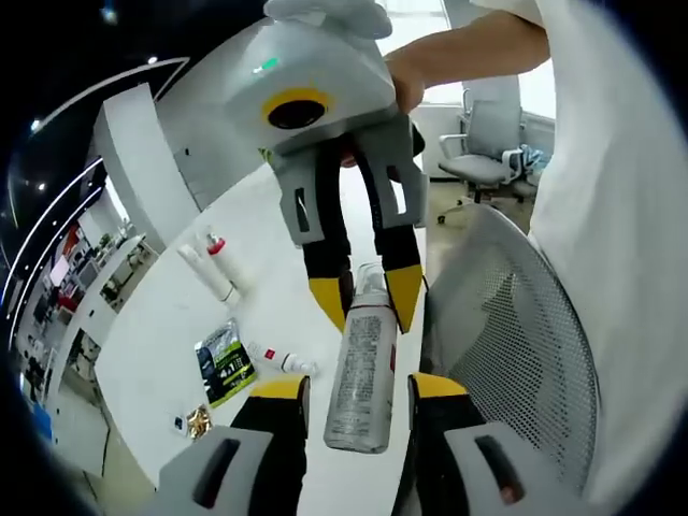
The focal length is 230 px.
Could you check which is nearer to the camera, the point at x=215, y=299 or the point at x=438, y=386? point at x=438, y=386
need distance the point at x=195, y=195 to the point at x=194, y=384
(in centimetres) 376
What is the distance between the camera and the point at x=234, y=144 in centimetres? 230
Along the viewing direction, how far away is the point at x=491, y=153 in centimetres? 130
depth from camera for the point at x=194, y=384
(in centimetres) 31
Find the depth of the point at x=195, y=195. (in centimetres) 288
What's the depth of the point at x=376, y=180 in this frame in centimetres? 11
